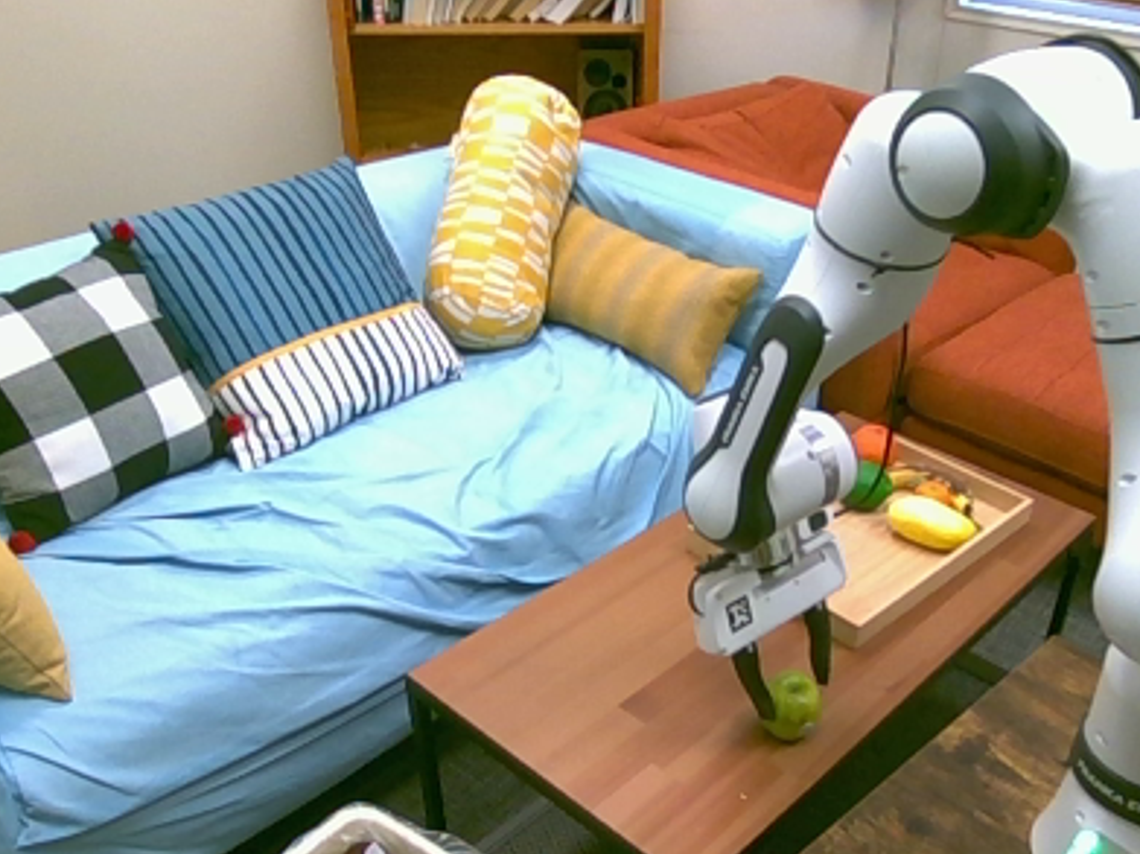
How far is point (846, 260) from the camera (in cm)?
92.2
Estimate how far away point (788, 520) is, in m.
1.070
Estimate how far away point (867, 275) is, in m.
0.920
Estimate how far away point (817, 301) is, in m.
0.942
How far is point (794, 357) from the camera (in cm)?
95.2
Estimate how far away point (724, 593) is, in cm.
117.3
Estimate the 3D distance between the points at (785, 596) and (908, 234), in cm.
44.8
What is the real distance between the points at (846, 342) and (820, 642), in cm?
42.4
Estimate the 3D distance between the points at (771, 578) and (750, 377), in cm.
29.2
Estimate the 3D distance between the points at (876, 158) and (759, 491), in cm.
29.5
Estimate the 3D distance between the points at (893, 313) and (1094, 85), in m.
0.226
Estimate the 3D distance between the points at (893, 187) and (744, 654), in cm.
51.4
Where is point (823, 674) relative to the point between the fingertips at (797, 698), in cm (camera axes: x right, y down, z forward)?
3.1, -2.4, 1.4
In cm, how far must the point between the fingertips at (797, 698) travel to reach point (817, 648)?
5.9
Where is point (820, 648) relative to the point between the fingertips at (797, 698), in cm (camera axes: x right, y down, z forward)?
2.6, -5.4, 0.2
